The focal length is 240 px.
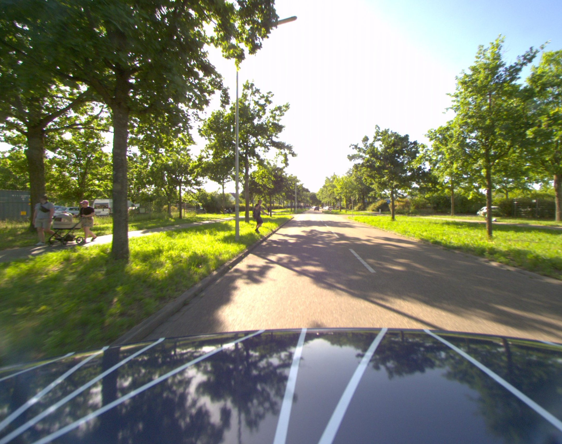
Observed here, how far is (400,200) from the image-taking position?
46112mm

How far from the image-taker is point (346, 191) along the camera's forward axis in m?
46.5

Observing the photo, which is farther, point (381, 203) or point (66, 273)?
point (381, 203)

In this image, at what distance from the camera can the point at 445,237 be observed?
11.2 metres

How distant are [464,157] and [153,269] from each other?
543 inches

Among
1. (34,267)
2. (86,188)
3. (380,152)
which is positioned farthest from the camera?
(380,152)

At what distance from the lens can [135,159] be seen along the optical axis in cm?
3542

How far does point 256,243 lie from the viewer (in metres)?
10.4

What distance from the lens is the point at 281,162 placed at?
66.0 feet

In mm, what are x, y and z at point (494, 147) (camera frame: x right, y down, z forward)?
(9499, -3286, 9455)

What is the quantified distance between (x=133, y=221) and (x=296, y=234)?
53.1ft

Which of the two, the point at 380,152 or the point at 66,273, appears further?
the point at 380,152

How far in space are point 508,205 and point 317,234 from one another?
22.9m

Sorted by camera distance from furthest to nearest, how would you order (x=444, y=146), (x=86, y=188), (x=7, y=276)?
(x=86, y=188) → (x=444, y=146) → (x=7, y=276)

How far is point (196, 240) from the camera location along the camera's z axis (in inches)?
389

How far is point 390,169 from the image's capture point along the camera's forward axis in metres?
19.2

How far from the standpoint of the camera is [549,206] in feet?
69.6

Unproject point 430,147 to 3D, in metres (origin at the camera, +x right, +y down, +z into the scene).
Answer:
(7.64, -3.76, 11.15)

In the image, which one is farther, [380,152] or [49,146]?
[380,152]

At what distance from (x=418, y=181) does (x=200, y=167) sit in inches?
719

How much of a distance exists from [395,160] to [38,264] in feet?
68.3

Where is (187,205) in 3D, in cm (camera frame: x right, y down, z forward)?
(-1162, -213, 3156)

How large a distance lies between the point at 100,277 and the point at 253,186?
25.3 metres
